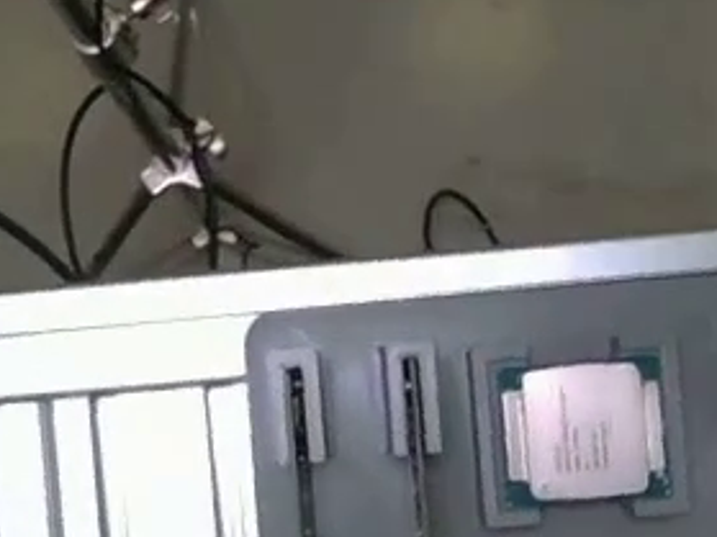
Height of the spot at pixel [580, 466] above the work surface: 23 millimetres
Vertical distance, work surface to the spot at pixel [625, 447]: 22 millimetres
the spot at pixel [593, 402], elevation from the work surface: 23 millimetres
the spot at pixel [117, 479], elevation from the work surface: 0 millimetres
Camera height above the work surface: 345 millimetres
